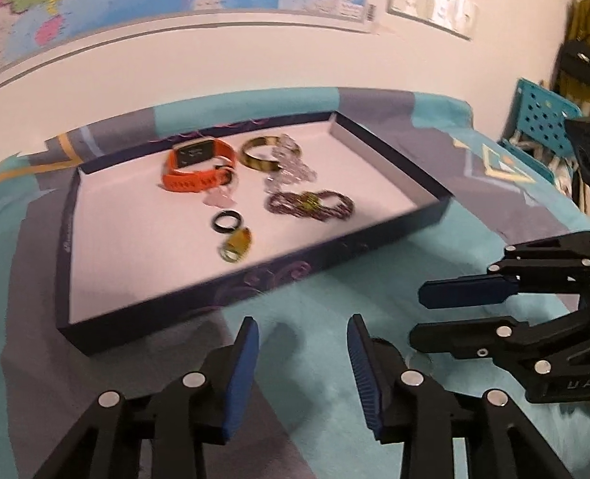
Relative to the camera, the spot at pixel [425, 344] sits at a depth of 5.1 in.
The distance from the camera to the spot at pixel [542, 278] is 4.8 in.
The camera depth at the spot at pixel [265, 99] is 13.6 in.
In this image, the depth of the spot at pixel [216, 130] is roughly 10.9 in.
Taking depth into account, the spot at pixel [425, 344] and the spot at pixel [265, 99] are 13.1 in apart.
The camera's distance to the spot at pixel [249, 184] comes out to 10.0 in.
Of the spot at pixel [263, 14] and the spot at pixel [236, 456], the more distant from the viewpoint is the spot at pixel [263, 14].
